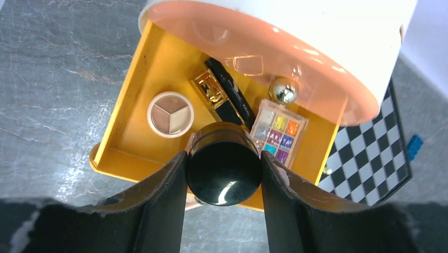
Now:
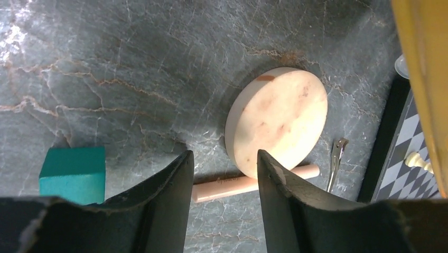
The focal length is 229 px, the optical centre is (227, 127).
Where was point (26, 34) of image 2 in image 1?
[83, 171]
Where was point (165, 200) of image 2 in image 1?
on the gripper
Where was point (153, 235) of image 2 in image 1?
on the gripper
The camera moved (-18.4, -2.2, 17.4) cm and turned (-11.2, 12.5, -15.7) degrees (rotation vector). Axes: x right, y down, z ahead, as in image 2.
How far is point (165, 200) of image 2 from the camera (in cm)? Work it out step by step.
Match in image 1: it moves with the camera, so can't triangulate
Depth: about 8.1 cm
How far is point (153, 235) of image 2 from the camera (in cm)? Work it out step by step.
Match in image 1: it moves with the camera, so can't triangulate
Depth: about 6.7 cm
